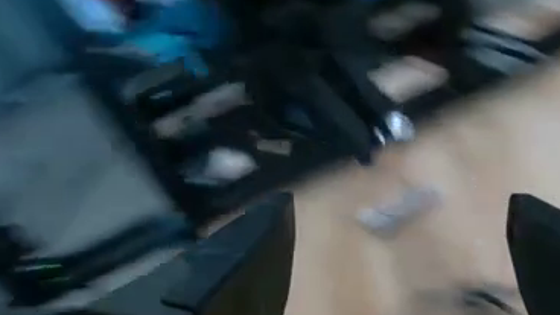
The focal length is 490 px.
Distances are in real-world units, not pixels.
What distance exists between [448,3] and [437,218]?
0.229 m

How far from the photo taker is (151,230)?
0.645 m

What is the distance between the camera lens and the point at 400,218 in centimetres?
45.1

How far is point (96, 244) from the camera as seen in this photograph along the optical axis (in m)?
0.692

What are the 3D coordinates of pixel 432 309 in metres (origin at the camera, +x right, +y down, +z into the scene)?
(0.113, 0.112, 0.354)

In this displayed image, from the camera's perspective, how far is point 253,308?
0.257 feet

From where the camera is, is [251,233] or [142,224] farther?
[142,224]

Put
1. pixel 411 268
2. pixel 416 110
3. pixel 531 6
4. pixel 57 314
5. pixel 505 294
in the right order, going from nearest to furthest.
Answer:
pixel 57 314 < pixel 505 294 < pixel 411 268 < pixel 416 110 < pixel 531 6

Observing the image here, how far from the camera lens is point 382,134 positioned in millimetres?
227

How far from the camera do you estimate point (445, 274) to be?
1.221ft

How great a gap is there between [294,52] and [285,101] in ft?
0.086

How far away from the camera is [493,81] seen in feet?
1.757

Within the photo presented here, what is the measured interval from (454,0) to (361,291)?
31.2 cm

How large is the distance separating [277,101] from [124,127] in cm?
34.5

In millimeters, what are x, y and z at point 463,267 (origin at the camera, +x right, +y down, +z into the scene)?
(142, 85, 368)

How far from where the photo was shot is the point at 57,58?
526mm

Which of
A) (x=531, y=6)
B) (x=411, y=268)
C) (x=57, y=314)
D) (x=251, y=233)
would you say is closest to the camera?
(x=57, y=314)

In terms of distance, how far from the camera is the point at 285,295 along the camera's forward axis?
0.321ft

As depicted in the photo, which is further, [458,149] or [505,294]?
[458,149]

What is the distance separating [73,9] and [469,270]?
1.450 feet

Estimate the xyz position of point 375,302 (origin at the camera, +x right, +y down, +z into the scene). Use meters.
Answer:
(0.076, 0.114, 0.389)

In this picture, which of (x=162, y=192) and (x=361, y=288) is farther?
(x=162, y=192)
